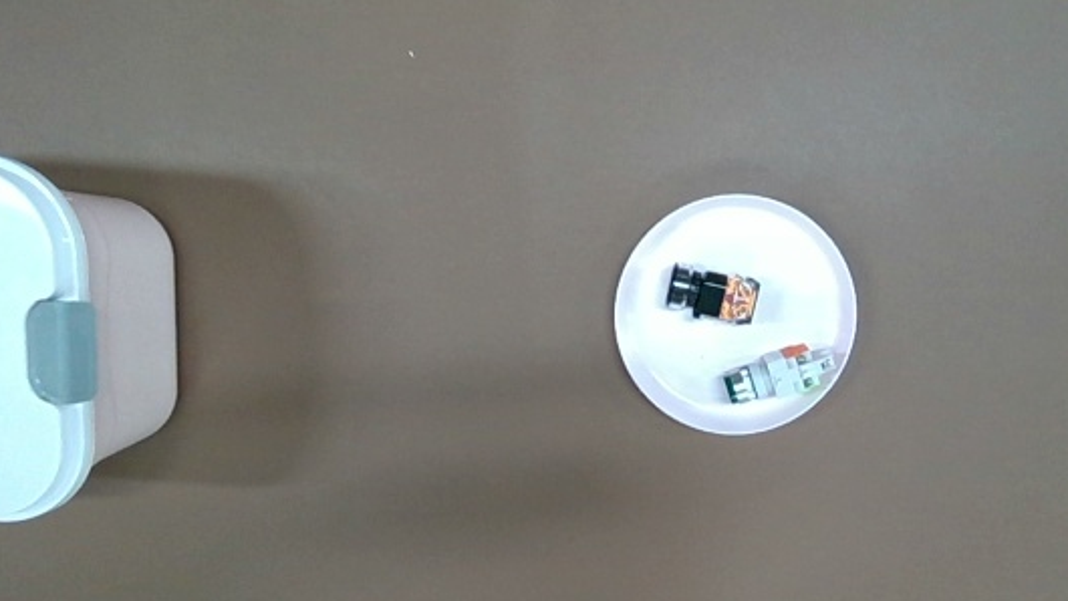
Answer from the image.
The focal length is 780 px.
For a 130 mm opening, is the white plate at (676, 355) narrow enough?
[1] Yes
[2] No
[2] No
depth of the white plate at (676, 355)
[1] 616 mm
[2] 1036 mm
[1] 616 mm
